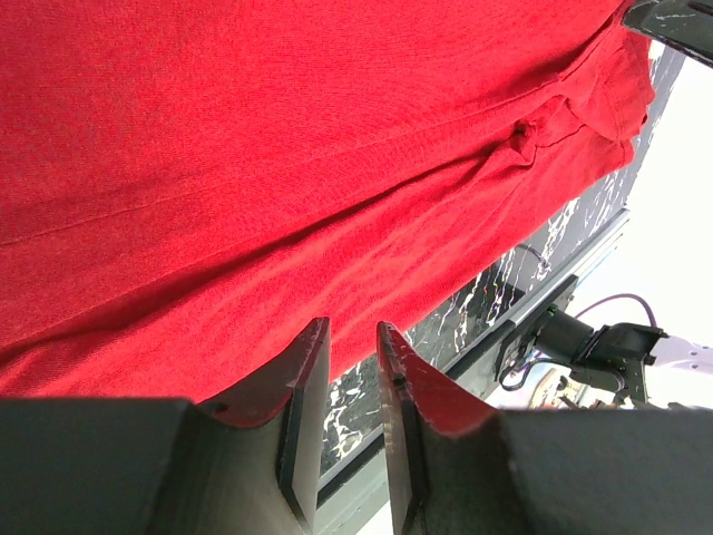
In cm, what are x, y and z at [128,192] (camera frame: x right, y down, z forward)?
(-7.5, -2.6, 14.2)

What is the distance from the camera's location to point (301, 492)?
0.09m

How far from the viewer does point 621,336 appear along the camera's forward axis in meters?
0.52

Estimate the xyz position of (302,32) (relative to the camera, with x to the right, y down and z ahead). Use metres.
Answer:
(-0.021, -0.088, 0.159)

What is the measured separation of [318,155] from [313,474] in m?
0.13

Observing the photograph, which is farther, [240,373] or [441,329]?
[441,329]

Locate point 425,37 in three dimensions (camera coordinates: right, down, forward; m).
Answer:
(0.031, -0.109, 0.200)

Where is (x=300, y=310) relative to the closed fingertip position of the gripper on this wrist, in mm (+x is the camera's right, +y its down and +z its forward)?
(-28, 1, 75)

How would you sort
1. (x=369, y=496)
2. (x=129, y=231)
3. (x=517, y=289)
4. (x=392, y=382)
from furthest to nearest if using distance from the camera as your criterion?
(x=517, y=289), (x=369, y=496), (x=129, y=231), (x=392, y=382)

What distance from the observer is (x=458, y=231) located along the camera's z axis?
0.996 ft

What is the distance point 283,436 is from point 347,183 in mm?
157

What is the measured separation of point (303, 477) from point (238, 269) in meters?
0.11

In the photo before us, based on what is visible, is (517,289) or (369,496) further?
(517,289)

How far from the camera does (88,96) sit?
4.81 inches

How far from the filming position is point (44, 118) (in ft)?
0.39

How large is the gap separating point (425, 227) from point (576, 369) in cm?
38.2

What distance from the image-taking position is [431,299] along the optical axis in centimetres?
31.3

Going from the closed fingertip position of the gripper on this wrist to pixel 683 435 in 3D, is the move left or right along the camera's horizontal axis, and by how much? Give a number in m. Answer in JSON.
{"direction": "right", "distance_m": 0.027}

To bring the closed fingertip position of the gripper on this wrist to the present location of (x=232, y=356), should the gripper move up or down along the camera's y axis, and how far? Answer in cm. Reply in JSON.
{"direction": "down", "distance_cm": 2.0}

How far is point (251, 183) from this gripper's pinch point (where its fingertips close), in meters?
0.07

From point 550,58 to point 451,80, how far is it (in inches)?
3.81

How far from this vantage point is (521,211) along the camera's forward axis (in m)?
0.37

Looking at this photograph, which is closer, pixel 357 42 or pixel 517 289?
pixel 357 42

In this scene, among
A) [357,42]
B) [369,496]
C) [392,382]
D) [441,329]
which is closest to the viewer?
[392,382]

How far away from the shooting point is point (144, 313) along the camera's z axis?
166 mm

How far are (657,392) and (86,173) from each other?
571 millimetres

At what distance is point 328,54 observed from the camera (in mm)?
170
